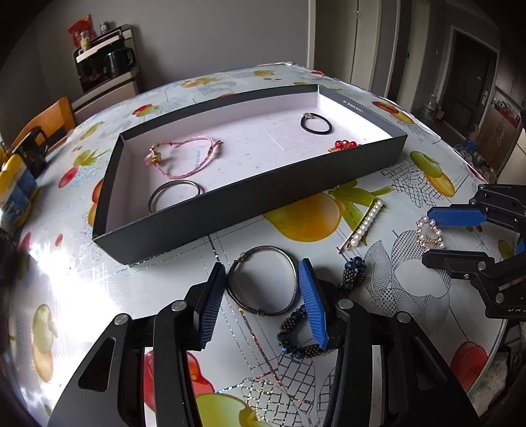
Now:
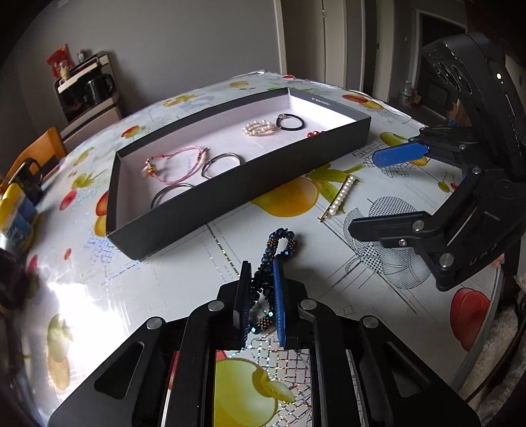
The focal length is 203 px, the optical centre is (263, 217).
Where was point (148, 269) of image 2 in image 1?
[138, 278]
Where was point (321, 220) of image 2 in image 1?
[340, 251]
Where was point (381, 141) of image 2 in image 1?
[411, 162]
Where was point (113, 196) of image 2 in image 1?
[108, 188]
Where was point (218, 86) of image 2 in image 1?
[241, 72]
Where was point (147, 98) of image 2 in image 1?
[167, 76]
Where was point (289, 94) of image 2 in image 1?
[318, 92]
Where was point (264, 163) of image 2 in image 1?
[285, 175]
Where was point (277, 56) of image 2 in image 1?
[305, 50]
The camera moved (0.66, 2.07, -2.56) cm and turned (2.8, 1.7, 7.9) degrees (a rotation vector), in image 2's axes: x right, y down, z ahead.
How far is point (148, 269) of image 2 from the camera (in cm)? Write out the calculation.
Same point in image 1: (138, 278)
Lens distortion: too large to triangulate
Estimated depth ≈ 14.5 cm
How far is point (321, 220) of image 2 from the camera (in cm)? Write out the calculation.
Same point in image 1: (340, 251)
Lens distortion: too large to triangulate
Estimated depth ≈ 16.0 cm
